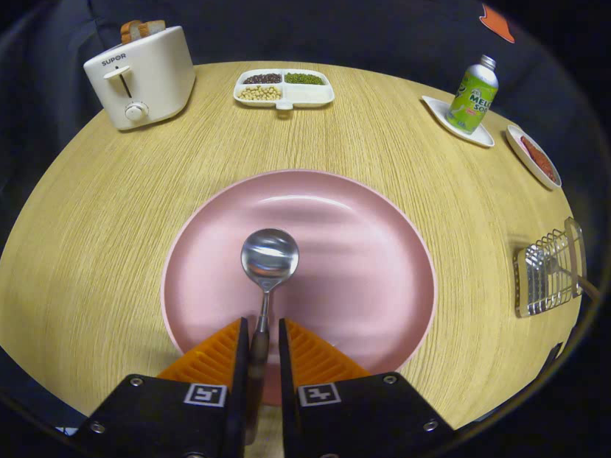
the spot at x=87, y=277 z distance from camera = 15.7 cm
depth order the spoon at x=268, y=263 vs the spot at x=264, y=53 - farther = The spot at x=264, y=53
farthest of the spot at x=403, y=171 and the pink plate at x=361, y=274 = The spot at x=403, y=171
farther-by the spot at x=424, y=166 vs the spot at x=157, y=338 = 12.9 cm
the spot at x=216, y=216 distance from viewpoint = 18.6 cm
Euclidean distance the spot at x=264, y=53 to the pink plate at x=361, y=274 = 67.9 cm
